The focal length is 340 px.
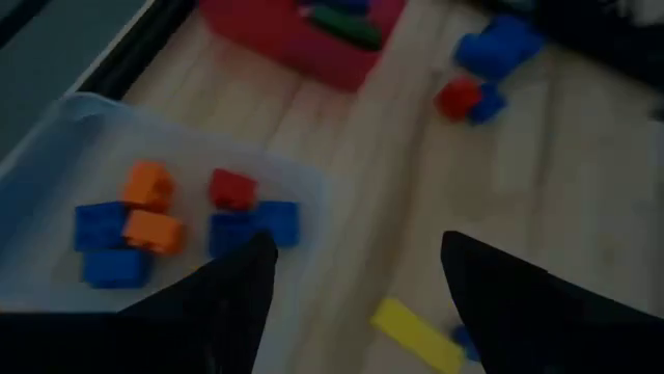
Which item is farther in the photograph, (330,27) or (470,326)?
(330,27)

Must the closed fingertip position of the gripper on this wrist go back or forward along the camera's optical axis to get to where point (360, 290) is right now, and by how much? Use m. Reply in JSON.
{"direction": "forward", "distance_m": 0.161}

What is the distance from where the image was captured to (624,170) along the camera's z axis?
0.360 m

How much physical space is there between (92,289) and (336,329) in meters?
0.179

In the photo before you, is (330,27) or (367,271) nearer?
(367,271)

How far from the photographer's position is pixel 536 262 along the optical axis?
1.004 ft

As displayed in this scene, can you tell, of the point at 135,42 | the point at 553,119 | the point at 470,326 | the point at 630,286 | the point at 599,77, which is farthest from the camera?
the point at 599,77

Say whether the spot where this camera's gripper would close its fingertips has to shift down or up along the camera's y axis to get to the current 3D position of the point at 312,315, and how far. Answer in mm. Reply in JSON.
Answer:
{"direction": "down", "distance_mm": 77}

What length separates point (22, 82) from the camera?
10.83 inches

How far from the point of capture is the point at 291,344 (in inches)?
9.77

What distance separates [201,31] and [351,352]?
320mm

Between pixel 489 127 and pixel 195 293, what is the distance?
0.351 meters

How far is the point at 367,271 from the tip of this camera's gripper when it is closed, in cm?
17.5

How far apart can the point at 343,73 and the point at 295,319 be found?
0.213 m

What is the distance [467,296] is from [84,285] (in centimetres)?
26.1

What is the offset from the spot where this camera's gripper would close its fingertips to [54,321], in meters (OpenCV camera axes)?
(-0.039, -0.005, -0.075)

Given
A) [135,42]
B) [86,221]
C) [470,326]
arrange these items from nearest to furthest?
1. [470,326]
2. [86,221]
3. [135,42]

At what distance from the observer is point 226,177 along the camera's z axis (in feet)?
0.810

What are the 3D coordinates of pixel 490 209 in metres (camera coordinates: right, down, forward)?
(0.147, 0.018, 0.316)

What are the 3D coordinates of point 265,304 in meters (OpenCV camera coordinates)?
(-0.019, 0.031, 0.091)

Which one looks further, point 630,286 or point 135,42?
point 630,286

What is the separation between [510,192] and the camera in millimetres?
326

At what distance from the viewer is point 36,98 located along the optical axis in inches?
10.76

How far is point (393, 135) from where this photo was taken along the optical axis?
324 mm

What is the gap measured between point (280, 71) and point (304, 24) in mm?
66

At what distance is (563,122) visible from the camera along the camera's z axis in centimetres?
36.8

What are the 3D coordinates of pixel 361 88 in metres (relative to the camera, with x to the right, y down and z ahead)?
(0.027, -0.101, 0.336)
